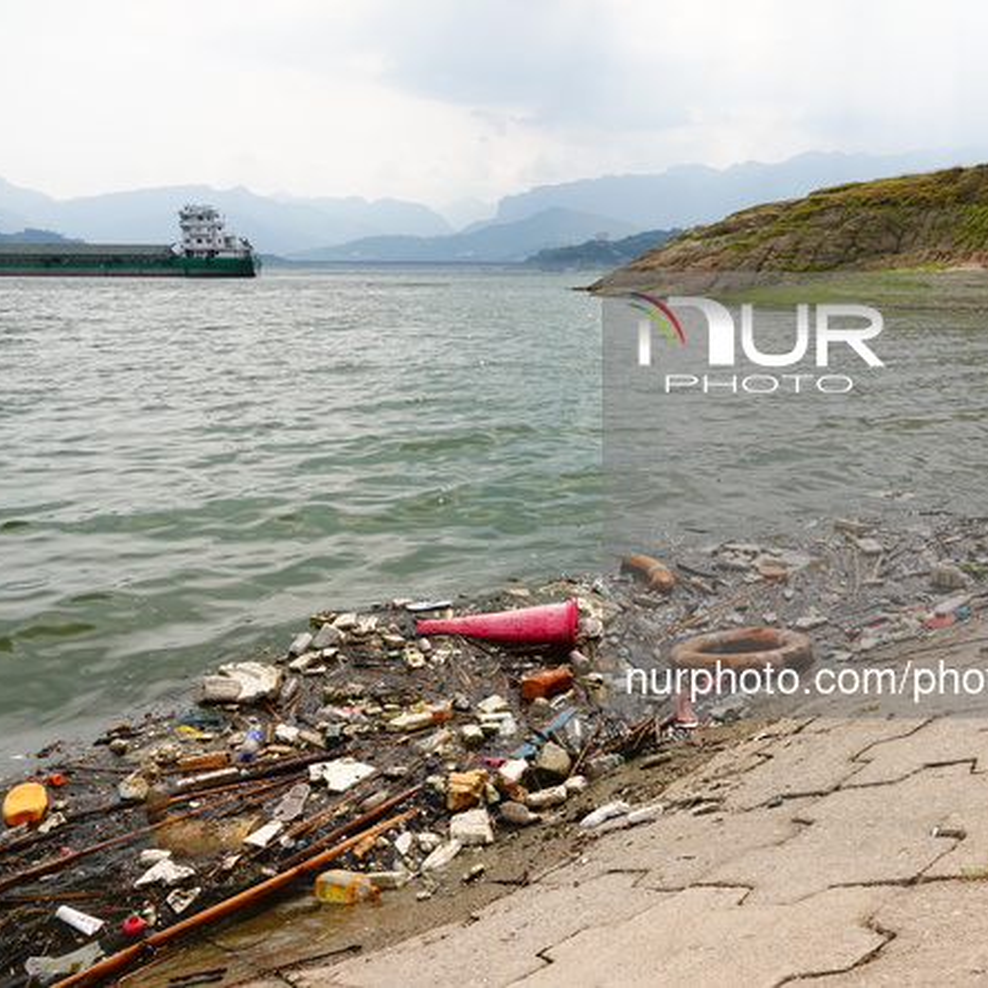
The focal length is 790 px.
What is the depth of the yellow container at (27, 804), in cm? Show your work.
Opposite edges: (1, 804), (48, 804)
Actual size ≈ 29.1 cm
Size in pixels = 48 − 1 = 47 px
Depth = focal length × actual size ÷ size in pixels = 790 × 29.1 ÷ 47 = 489.1 cm
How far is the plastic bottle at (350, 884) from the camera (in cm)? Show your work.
Opposite edges: (314, 885), (379, 889)
Actual size ≈ 34.5 cm
Size in pixels = √((379 − 314)² + (889 − 885)²) = 65 px
Depth = focal length × actual size ÷ size in pixels = 790 × 34.5 ÷ 65 = 419.3 cm
